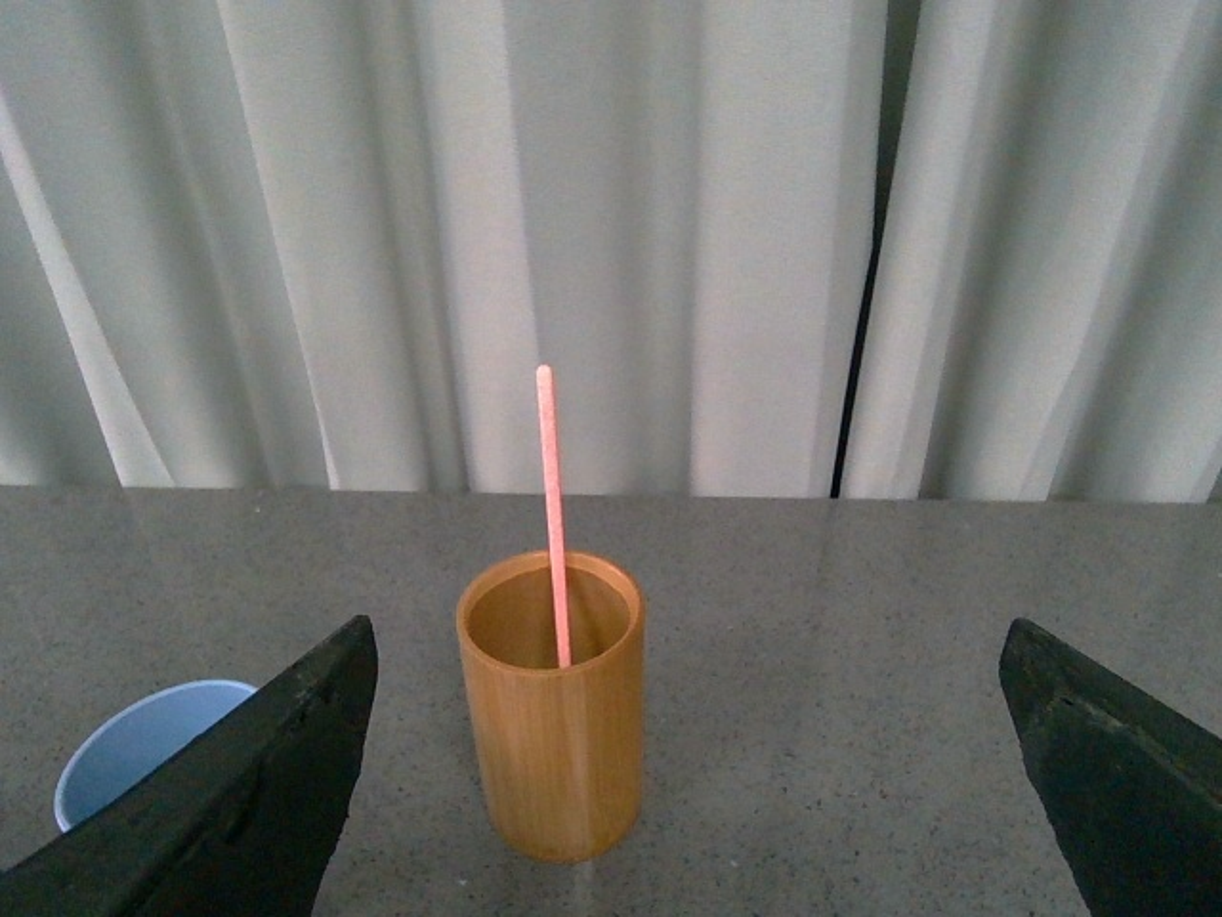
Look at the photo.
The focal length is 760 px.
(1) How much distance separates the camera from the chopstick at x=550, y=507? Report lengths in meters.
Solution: About 0.352 m
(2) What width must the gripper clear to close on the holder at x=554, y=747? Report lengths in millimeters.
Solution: About 77 mm
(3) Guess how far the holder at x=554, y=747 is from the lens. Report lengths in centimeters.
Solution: About 31.8 cm
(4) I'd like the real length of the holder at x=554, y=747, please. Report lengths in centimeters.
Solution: About 12.9 cm
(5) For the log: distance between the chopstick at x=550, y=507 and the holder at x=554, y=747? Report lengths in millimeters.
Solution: About 105 mm
